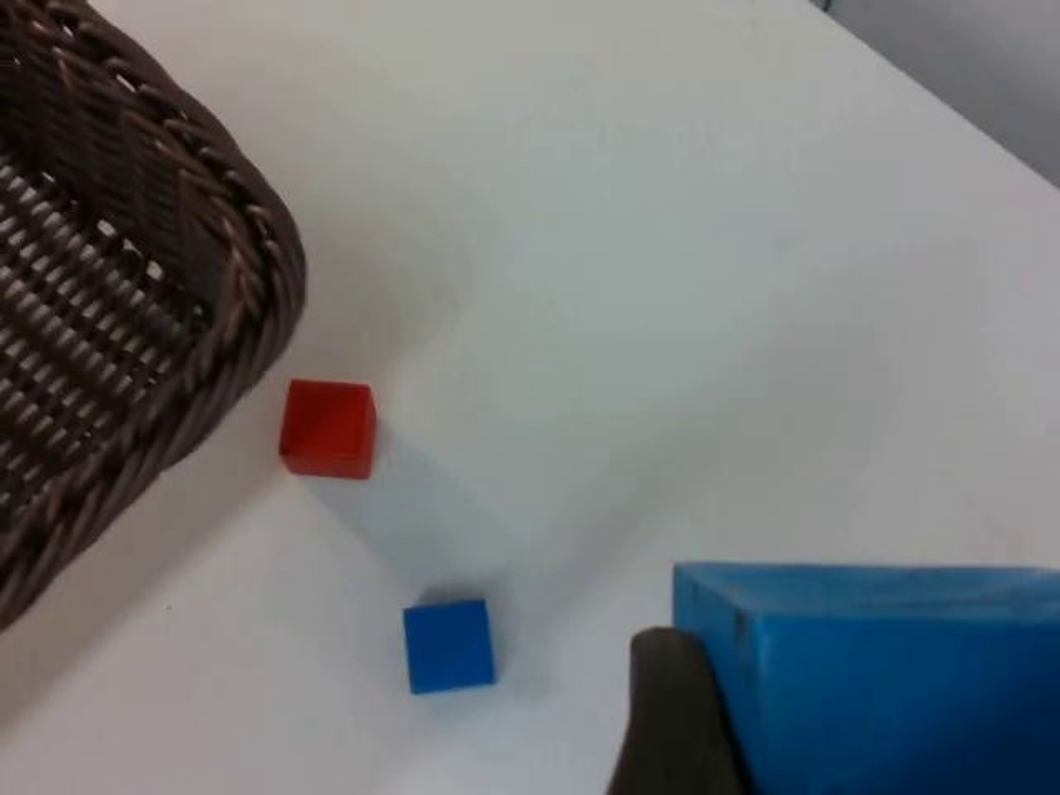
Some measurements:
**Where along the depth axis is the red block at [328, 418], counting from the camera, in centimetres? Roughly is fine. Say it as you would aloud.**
thirty-six centimetres

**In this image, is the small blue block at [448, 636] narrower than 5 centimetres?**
yes

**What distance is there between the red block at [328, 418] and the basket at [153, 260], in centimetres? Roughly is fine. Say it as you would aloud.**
ten centimetres

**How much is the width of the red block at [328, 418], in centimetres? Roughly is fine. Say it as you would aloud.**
three centimetres

